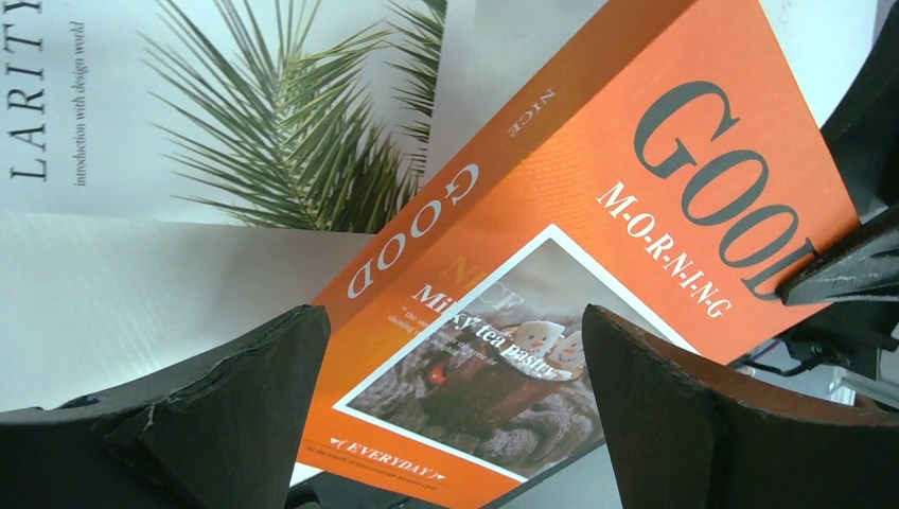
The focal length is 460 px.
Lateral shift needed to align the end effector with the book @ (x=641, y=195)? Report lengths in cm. 6.8 right
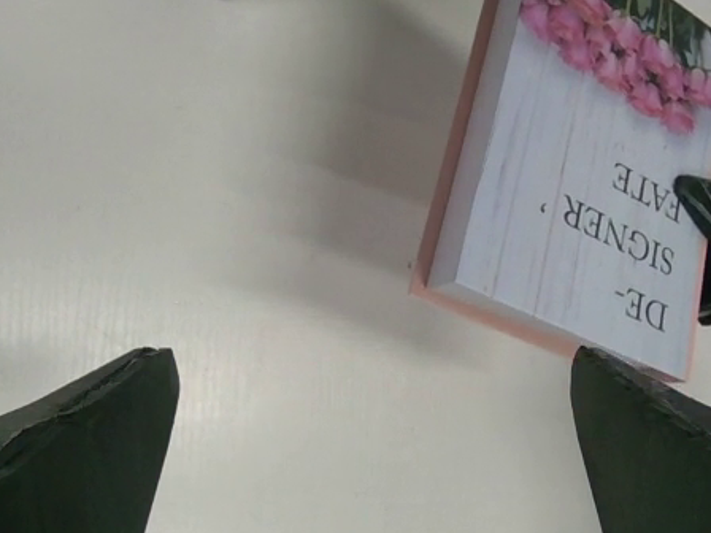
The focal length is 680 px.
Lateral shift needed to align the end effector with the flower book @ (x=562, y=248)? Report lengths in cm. 9.8 right
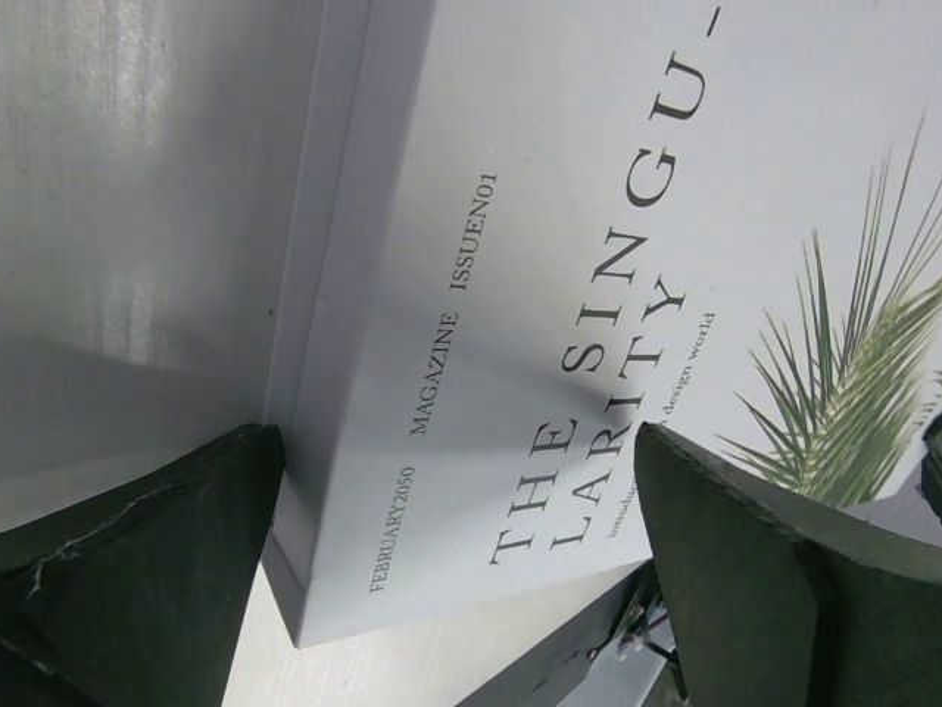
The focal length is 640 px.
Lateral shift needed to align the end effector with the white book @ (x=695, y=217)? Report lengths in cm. 5.5 right
